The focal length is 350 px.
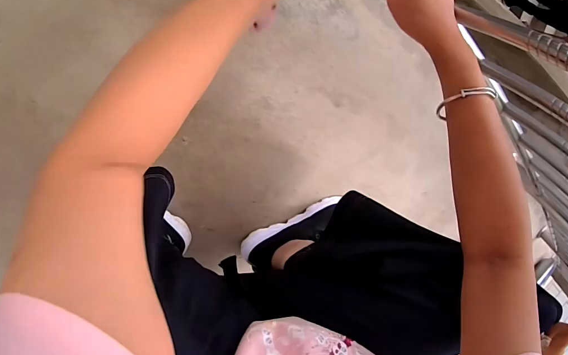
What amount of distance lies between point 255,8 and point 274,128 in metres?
0.29

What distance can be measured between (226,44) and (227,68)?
0.690ft

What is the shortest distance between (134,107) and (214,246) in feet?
1.58

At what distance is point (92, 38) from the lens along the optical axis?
373 mm

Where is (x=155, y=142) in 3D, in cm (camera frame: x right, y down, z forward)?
(-8.7, -2.4, 22.3)

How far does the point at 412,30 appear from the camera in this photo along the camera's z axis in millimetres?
303

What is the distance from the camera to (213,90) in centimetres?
47.3

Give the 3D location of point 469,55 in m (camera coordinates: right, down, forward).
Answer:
(0.184, -0.108, 0.281)

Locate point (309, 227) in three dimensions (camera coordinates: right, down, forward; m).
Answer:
(0.048, 0.090, 0.620)

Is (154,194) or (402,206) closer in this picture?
(154,194)

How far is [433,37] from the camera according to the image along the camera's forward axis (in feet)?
0.93

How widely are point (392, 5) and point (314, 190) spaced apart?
0.41 meters

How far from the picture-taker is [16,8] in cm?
29.6

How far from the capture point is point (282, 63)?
0.49 m

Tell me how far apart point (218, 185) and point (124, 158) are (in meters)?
0.36

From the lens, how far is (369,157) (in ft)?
2.21

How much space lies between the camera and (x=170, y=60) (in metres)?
0.22

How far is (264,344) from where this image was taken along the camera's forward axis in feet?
0.72

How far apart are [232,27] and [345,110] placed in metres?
0.36
